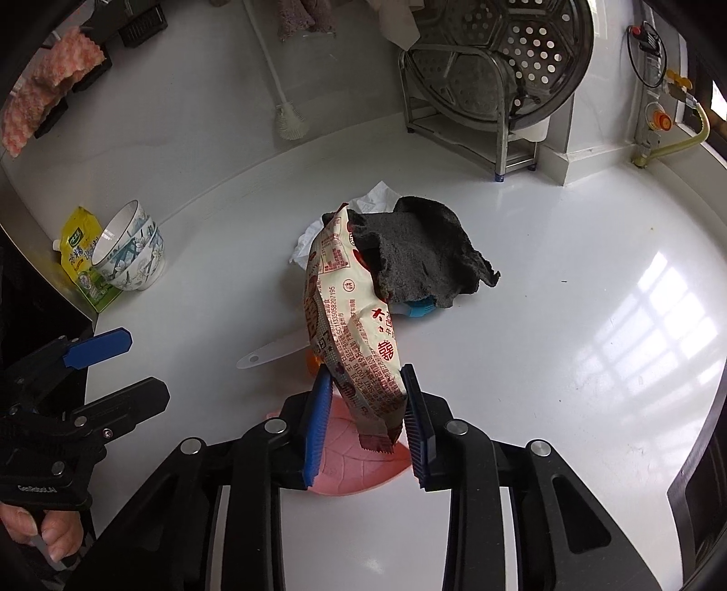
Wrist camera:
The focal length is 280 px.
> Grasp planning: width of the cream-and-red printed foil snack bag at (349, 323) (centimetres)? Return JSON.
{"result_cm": 3.6}
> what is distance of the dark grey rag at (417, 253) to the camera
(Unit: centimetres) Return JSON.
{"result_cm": 21.8}
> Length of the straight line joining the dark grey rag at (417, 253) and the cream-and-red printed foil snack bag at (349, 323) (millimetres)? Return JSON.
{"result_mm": 124}
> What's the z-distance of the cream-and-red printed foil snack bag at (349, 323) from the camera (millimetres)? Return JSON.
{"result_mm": 115}
